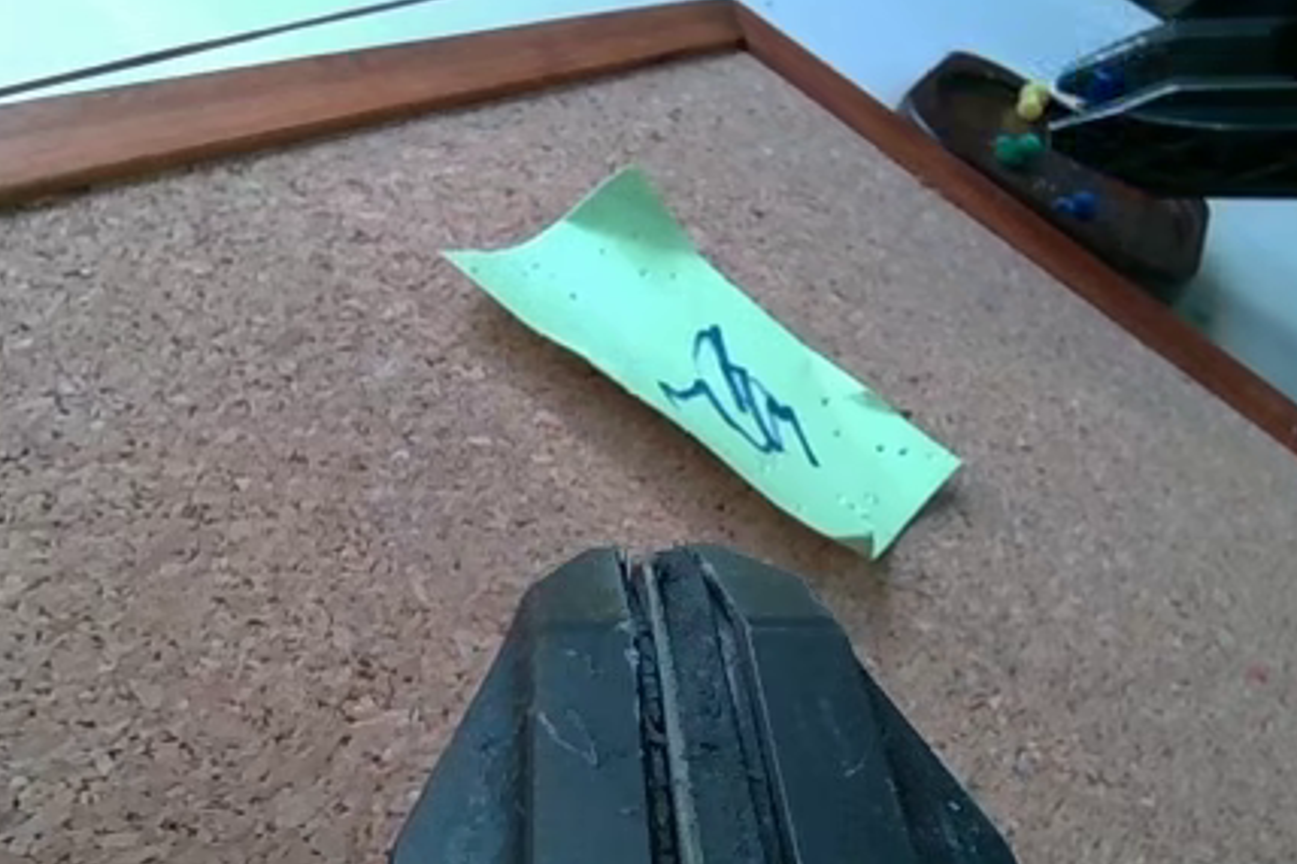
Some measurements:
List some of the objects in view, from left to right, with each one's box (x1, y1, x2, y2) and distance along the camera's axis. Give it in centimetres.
green sticky note: [448, 170, 958, 555], 20.3 cm
brown tray: [906, 52, 1209, 297], 33.5 cm
colored push pin: [994, 133, 1045, 170], 31.5 cm
colored push pin: [1079, 67, 1124, 106], 28.9 cm

